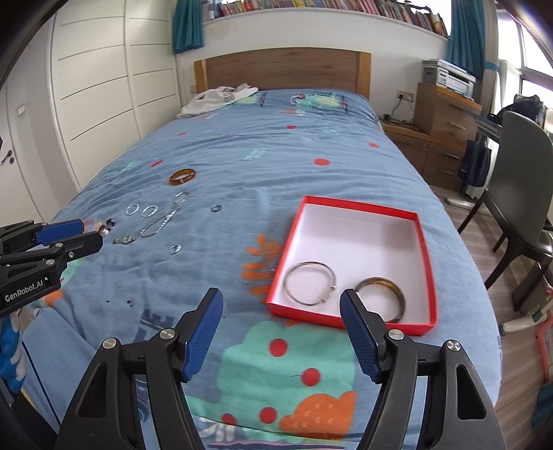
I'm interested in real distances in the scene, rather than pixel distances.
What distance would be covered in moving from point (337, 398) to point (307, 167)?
0.499 m

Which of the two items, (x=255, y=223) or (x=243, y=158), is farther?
(x=243, y=158)

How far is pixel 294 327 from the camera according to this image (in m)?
0.236

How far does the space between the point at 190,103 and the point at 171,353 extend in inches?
72.42

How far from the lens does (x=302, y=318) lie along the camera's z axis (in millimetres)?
234

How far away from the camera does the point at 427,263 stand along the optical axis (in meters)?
0.242

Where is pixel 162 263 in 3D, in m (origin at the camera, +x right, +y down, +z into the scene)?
(-0.197, 0.045, 0.312)

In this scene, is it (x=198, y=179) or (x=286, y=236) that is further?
(x=198, y=179)

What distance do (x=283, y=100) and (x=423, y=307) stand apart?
1.432 metres

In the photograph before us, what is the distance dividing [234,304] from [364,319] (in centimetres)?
21.4

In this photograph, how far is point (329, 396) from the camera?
0.170 metres

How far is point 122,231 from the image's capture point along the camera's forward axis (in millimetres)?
381

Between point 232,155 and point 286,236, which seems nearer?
point 286,236

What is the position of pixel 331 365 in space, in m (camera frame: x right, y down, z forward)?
(0.054, 0.138, 0.194)

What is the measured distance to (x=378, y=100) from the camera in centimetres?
142.8

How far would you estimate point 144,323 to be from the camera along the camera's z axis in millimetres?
240

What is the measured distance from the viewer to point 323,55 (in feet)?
4.059

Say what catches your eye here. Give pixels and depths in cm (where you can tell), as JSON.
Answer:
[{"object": "red box", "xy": [359, 206], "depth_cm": 34.1}, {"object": "silver bangle", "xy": [309, 282]}, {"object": "brown bangle", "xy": [384, 294]}]
